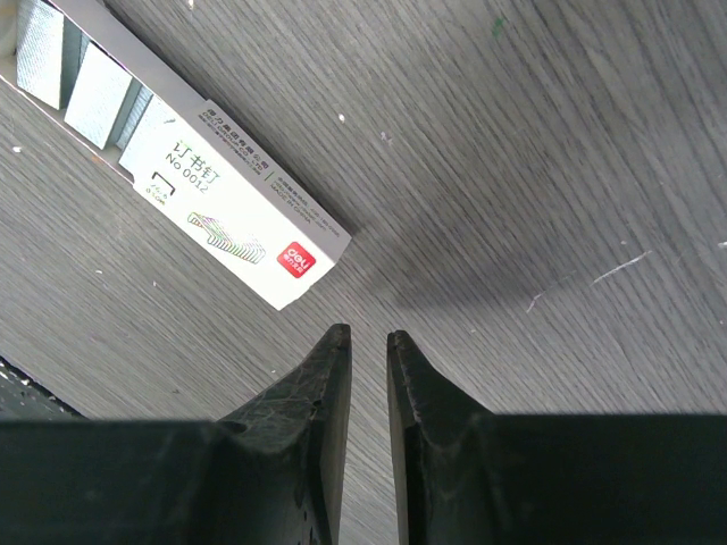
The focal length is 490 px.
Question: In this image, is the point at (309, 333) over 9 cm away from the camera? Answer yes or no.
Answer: Yes.

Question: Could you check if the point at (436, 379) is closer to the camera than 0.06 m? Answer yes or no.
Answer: No.

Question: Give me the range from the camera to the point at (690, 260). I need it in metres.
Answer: ~0.13 m.

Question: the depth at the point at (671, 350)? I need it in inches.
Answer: ~6 in.

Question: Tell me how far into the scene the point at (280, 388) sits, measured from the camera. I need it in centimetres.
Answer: ~9 cm.

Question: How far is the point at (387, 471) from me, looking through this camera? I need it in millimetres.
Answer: ~224 mm.

